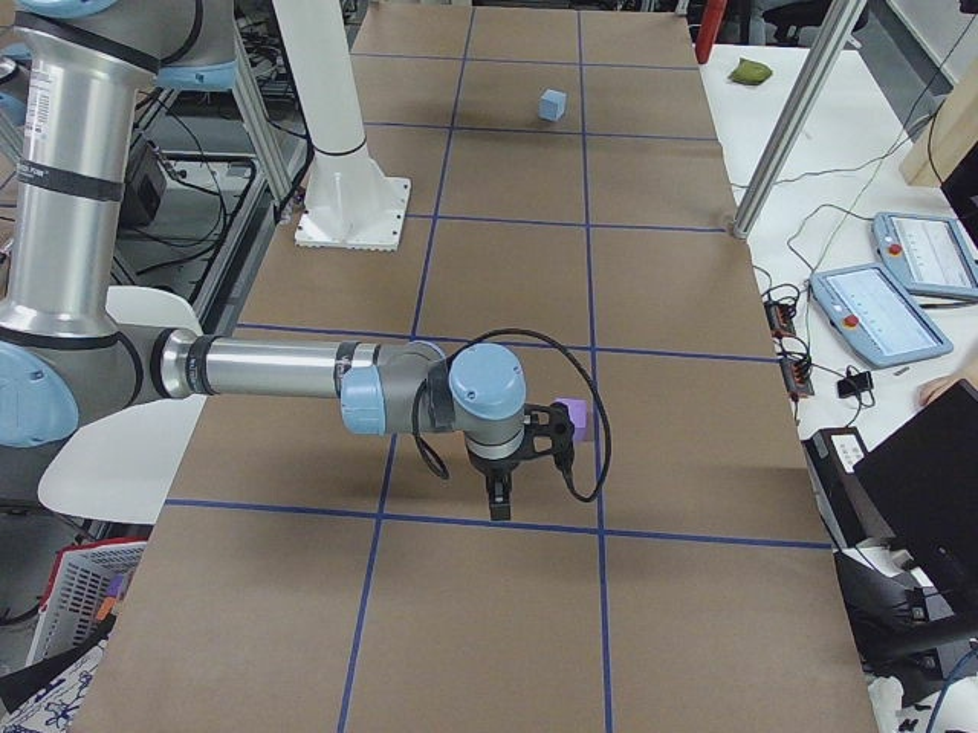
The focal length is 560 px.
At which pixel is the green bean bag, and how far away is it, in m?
(751, 72), 2.036 m
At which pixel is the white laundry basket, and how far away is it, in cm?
(87, 581), 165.1 cm
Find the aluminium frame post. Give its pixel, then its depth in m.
(838, 26), 1.019 m
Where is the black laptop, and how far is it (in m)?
(922, 480), 0.873 m
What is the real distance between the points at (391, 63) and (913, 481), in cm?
186.9
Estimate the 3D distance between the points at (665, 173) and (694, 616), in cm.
115.6
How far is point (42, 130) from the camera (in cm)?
53.5
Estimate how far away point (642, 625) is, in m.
0.92
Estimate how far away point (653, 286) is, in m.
1.34
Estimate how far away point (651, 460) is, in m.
1.08
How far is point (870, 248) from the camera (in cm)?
155.9
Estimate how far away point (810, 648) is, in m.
0.90
